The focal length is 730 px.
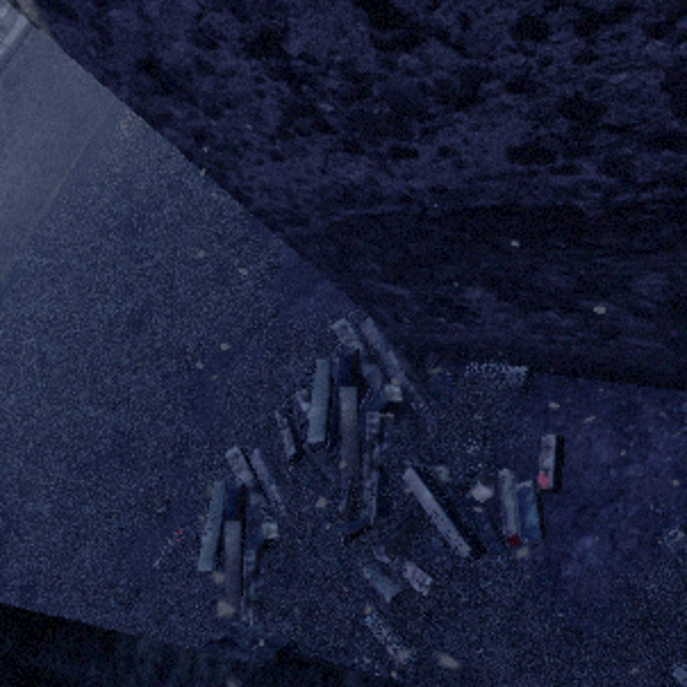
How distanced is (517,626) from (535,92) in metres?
3.88

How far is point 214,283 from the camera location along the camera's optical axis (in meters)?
12.0

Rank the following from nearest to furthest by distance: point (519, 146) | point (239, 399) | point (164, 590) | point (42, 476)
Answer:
point (519, 146)
point (164, 590)
point (239, 399)
point (42, 476)

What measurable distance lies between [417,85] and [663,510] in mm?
3540

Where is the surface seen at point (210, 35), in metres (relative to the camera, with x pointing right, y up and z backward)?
(-0.74, 1.74, -4.57)

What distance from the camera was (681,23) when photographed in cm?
282

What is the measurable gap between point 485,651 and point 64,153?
22893 mm

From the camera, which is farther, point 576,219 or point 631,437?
point 631,437

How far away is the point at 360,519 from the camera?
22.1 ft

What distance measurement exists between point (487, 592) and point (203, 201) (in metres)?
10.3

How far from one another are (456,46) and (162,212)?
12.7 metres

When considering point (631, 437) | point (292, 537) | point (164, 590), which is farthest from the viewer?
point (164, 590)

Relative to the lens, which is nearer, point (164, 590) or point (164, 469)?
point (164, 590)

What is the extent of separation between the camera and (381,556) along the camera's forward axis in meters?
6.17

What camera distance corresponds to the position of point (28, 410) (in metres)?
14.5

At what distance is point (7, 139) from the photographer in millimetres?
23492

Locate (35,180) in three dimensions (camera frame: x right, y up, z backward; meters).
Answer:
(-9.21, 4.72, -24.00)

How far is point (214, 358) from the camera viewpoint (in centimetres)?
1132

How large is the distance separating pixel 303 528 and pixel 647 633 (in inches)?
146

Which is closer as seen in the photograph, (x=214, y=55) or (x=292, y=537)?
(x=214, y=55)

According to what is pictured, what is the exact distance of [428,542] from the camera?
626 cm

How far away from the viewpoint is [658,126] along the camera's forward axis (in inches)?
131

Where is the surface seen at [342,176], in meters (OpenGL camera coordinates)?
(0.02, 1.12, -5.26)
